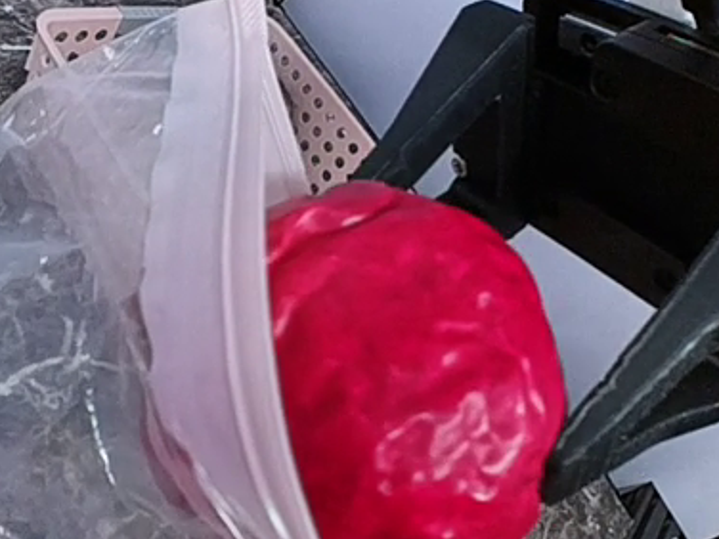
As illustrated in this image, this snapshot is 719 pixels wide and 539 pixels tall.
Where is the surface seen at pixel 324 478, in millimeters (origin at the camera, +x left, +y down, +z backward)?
(5, 29, -87)

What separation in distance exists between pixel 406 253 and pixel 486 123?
2.90 inches

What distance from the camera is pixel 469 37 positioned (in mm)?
147

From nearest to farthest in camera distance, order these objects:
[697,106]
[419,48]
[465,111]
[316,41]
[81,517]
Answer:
[697,106] < [465,111] < [81,517] < [419,48] < [316,41]

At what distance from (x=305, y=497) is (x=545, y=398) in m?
0.04

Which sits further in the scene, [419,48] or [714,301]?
[419,48]

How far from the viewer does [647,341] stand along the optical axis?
0.320 ft

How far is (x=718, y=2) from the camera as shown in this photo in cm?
12.1

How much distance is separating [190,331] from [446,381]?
37 mm

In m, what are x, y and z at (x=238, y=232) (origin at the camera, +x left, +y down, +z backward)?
(0.018, -0.005, -0.095)

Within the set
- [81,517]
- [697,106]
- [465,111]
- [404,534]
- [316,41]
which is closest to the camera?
[404,534]

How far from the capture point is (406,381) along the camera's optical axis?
0.287ft

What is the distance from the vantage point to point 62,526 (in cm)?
25.7

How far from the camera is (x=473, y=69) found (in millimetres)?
141

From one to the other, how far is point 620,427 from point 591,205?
0.08 meters

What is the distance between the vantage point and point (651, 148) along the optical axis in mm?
141

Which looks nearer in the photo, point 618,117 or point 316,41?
point 618,117

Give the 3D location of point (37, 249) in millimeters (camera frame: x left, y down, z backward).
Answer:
(168, -12, -314)

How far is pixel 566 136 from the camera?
0.529 ft

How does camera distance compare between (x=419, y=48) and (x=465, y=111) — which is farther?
(x=419, y=48)

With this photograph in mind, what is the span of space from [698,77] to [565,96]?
0.135 feet

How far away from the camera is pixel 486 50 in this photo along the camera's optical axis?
142 millimetres

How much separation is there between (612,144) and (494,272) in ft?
0.24
